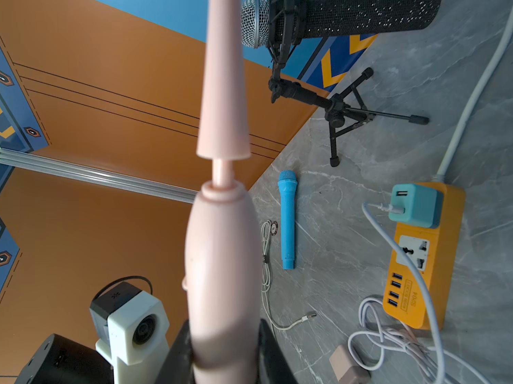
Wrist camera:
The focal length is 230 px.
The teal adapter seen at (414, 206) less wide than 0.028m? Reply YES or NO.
NO.
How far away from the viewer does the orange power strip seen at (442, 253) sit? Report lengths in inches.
10.1in.
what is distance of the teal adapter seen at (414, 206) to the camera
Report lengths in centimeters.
It's about 24.2cm away.
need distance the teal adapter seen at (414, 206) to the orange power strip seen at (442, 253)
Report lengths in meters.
I'd say 0.067m.
